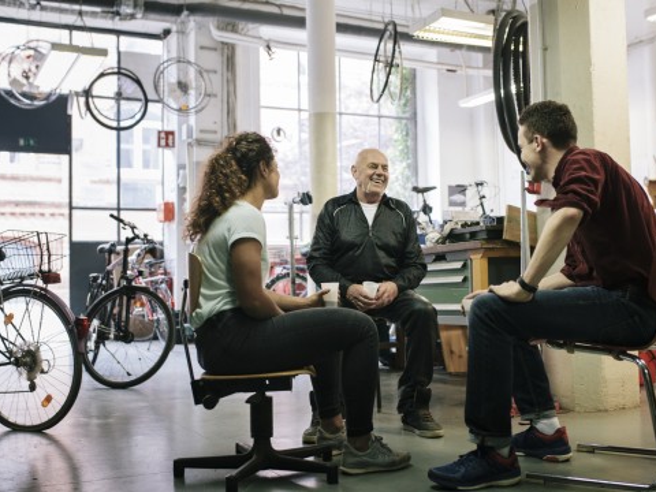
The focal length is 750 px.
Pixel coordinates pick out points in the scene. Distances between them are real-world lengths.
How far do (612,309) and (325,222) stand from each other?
1.68 metres

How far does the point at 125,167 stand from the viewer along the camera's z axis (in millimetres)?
11247

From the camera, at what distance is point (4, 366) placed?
3.31 m

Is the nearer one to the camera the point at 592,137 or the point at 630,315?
the point at 630,315

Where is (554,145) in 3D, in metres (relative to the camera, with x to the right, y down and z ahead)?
(0.72, -0.32, 2.35)

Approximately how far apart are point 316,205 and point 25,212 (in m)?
6.03

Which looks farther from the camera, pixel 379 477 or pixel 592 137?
pixel 592 137

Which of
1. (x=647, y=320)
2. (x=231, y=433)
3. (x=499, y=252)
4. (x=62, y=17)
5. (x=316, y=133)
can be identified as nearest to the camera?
(x=647, y=320)

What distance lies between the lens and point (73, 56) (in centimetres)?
828

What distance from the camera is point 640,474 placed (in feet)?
7.74

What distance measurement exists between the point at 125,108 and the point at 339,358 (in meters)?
9.37

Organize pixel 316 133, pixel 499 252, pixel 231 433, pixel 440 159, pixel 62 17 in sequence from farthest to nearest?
pixel 440 159, pixel 62 17, pixel 316 133, pixel 499 252, pixel 231 433

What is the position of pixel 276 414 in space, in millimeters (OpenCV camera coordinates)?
(-254, 837, 3718)

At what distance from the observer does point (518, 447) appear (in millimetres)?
2687

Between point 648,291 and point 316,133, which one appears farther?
point 316,133

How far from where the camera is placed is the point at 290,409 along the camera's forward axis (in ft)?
12.7

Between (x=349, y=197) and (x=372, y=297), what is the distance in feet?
2.01

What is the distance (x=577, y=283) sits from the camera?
2.43 m

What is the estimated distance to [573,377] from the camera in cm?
360

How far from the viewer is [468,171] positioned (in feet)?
41.9

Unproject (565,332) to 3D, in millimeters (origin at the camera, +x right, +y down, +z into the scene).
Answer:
(688, 252, 2154)

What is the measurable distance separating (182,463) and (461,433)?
4.08 feet

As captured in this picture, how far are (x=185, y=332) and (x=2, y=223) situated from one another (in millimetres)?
8817
